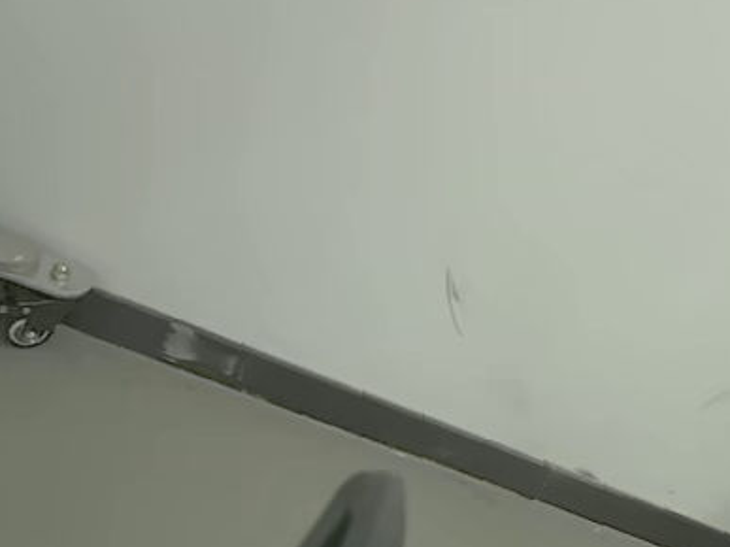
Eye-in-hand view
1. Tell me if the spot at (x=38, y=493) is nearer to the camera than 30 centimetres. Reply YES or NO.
NO.
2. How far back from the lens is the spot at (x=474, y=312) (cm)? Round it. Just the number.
84
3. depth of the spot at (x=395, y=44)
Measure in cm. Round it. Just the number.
75
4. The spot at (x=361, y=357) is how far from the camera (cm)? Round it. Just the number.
89
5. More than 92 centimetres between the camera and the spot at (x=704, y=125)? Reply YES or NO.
NO.
